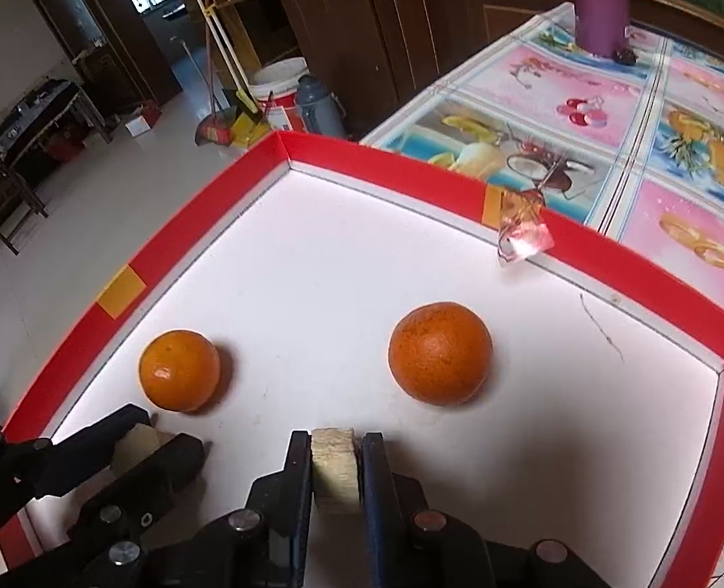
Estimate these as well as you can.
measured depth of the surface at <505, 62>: 28.0 centimeters.
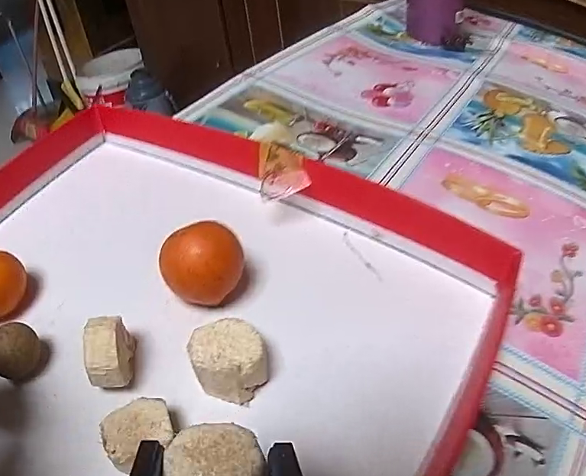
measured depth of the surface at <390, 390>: 15.8 centimeters.
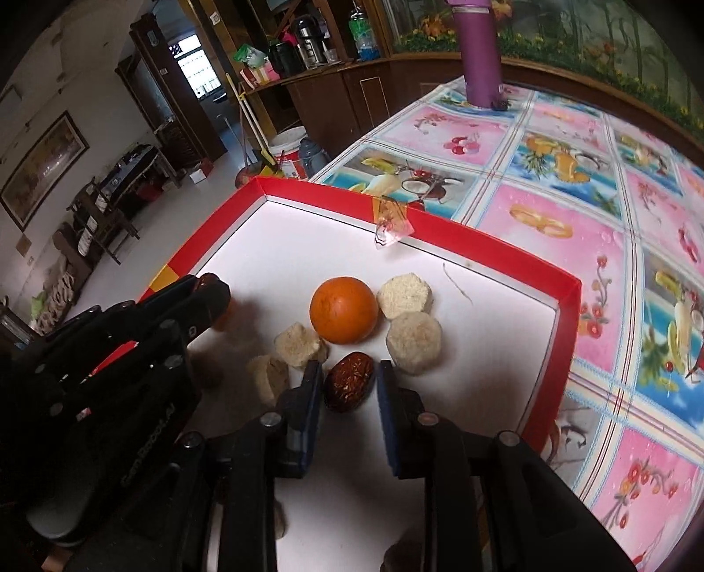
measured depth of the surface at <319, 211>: 19.6 centimeters.
